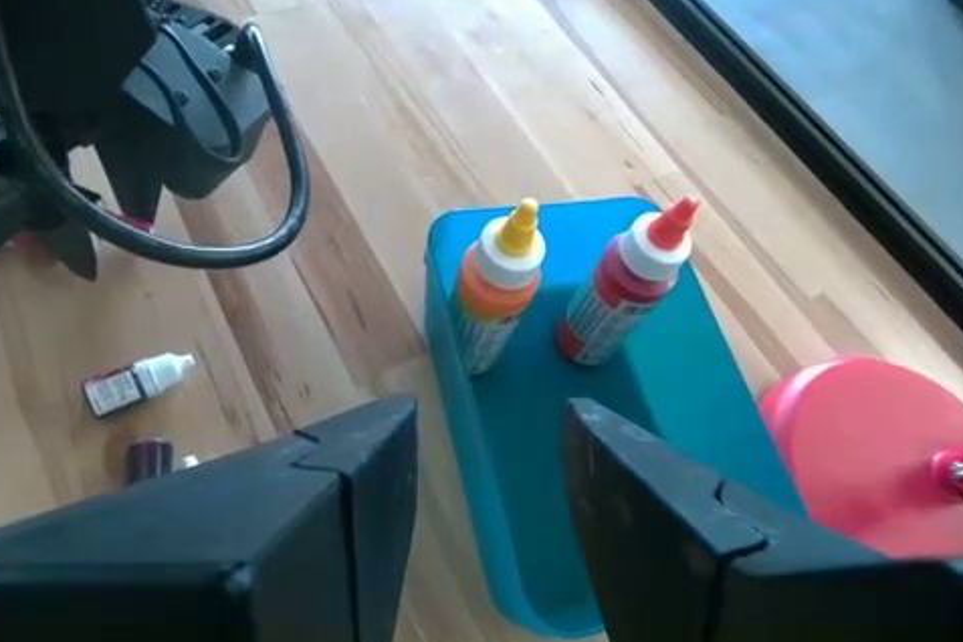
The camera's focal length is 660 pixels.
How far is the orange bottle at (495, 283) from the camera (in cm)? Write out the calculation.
Actual span ~ 3.2 cm
Edge pixels: (461, 272), (534, 297)
Apparent span = sqrt((534 - 461)**2 + (297 - 272)**2) = 77 px
Depth = focal length * actual span / apparent span = 660 * 3.2 / 77 = 27.4 cm
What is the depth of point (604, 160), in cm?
43.8
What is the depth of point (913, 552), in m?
0.305
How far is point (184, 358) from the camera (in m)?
0.310
